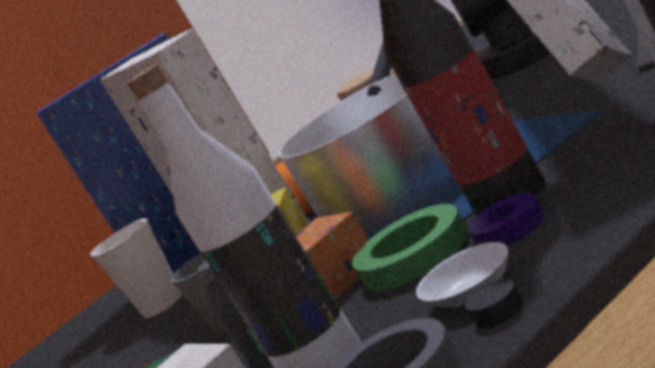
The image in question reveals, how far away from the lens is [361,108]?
4.463ft

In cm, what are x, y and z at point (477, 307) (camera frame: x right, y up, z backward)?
(11.6, -9.6, -83.8)

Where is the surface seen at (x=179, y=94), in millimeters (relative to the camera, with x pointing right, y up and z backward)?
(-173, 105, -1241)

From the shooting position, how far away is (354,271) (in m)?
1.095

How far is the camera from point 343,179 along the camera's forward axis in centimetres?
119.1

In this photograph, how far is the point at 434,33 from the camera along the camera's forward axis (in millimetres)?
994

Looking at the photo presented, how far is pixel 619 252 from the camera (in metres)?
0.842

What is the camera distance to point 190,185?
86.3 cm

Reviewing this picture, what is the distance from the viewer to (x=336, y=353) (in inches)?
35.37

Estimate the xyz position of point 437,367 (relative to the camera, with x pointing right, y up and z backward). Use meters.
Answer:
(0.081, -0.135, -0.789)

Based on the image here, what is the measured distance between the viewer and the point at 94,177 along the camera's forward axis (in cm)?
147.9

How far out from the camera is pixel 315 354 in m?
0.892
